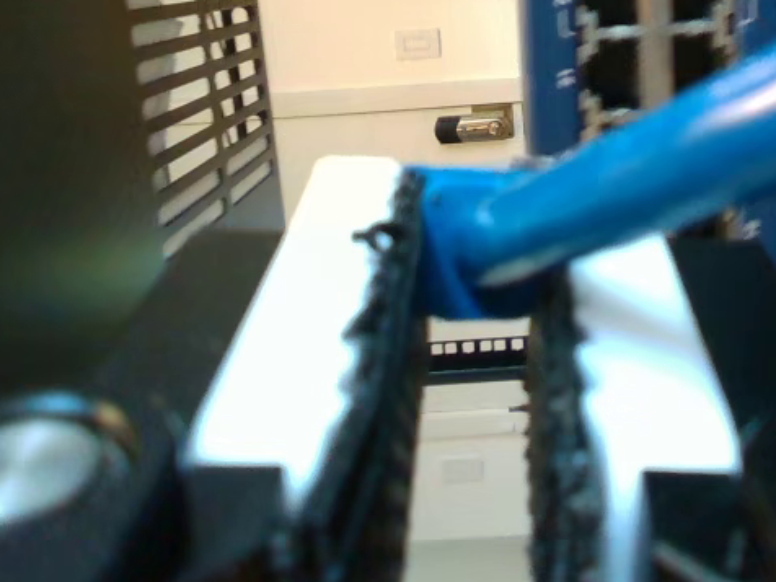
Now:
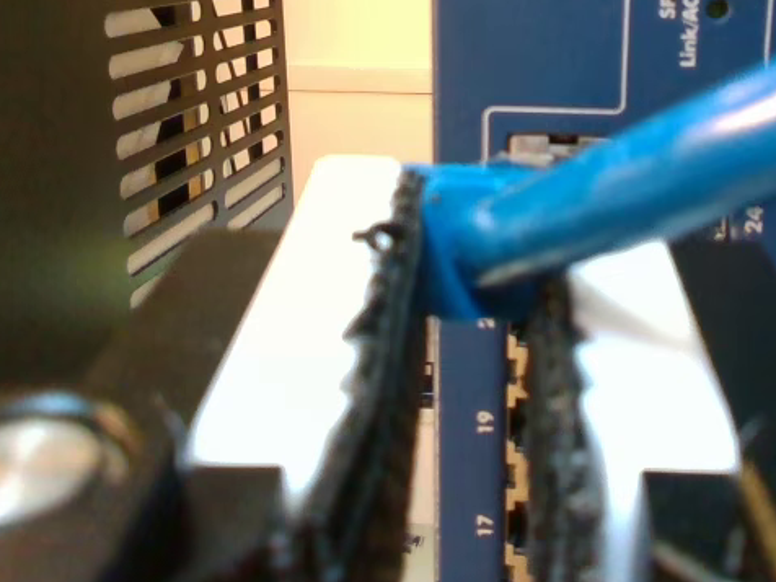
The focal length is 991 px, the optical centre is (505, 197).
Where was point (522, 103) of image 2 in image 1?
out of view
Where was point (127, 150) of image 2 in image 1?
[150, 113]
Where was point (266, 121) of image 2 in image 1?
[253, 99]
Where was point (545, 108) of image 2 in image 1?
out of view
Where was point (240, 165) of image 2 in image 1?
[236, 138]
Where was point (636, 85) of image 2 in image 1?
out of view
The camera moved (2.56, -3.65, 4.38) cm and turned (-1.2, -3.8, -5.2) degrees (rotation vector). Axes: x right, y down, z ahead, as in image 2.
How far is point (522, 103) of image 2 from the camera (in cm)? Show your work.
In image 1: out of view, so can't triangulate
Depth ≈ 11.5 cm
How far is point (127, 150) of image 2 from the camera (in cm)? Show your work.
In image 1: (150, 113)
Lens distortion: small
With the camera's turn undone = (150, 113) rotated by (1.2, 3.8, 5.2) degrees = (231, 66)
Parallax in x = 231 - 127 = 104 px
Pixels from centre = 231 - 505 = -274 px
Depth = (focal length · move right - pixels from centre · move ahead) / parallax = (991 · 2.56 - (-274) · 4.38) / 104 = (2536.96 - (-1200.12)) / 104 = 3737.08 / 104 = 35.9 cm
